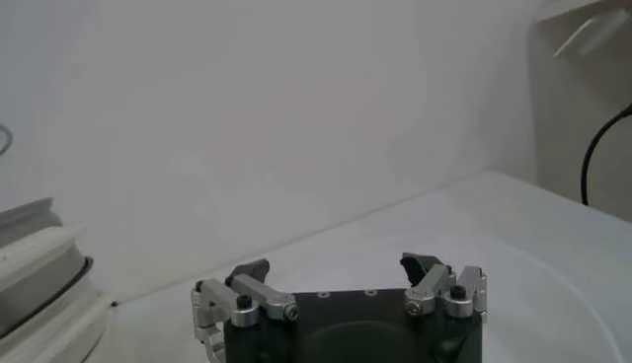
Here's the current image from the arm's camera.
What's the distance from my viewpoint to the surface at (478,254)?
around 339 mm
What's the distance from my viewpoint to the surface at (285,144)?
around 525 mm
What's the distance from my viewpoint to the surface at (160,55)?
around 480 mm
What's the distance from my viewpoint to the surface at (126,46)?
around 476 mm
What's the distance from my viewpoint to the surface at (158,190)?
around 552 mm
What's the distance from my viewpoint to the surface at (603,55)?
around 444 mm
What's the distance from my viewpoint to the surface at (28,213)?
around 269 mm
